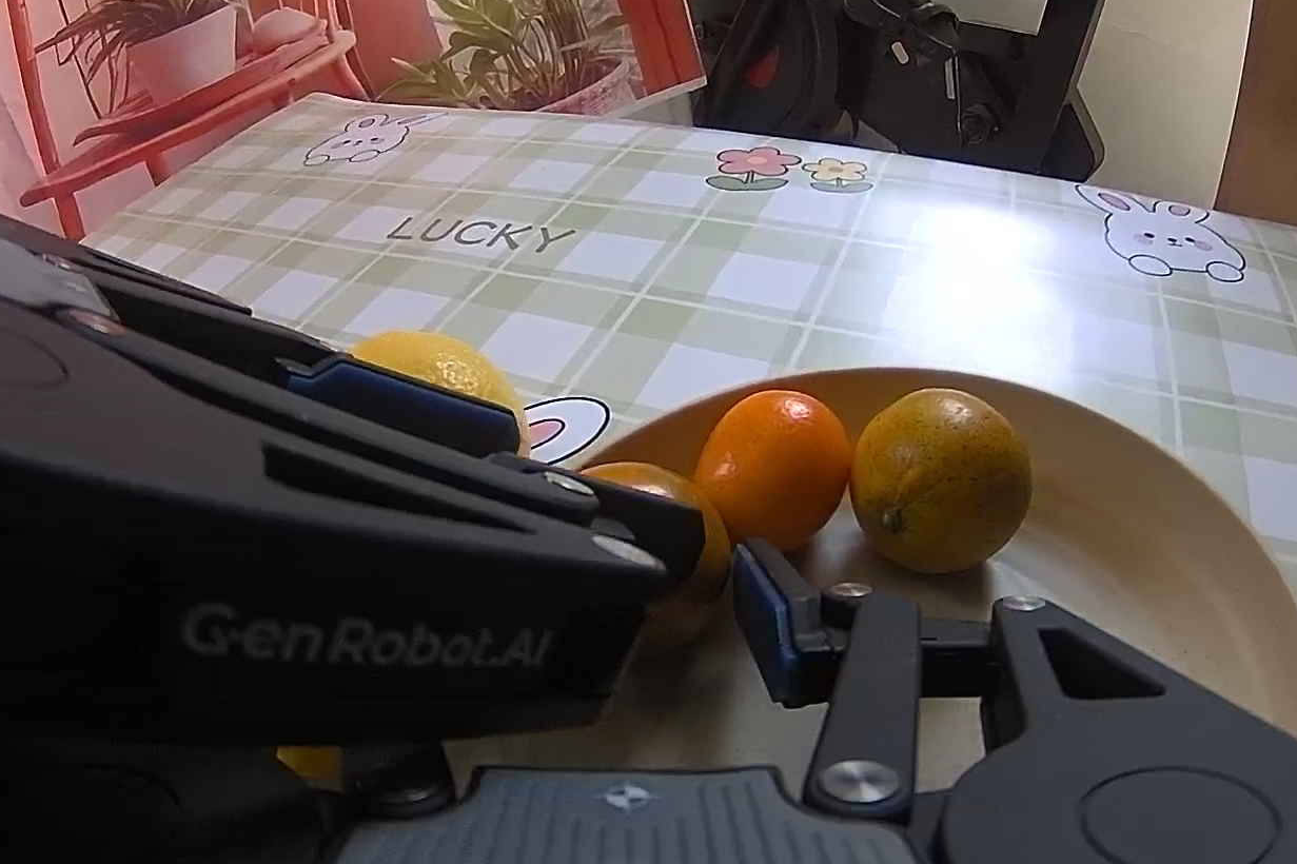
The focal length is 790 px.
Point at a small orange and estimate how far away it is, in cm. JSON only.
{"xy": [775, 464], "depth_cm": 17.1}
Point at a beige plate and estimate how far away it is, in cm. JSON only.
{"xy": [1126, 540], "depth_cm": 16.1}
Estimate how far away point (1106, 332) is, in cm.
24.2
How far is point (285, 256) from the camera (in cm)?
35.7
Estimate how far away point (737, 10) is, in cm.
112.0
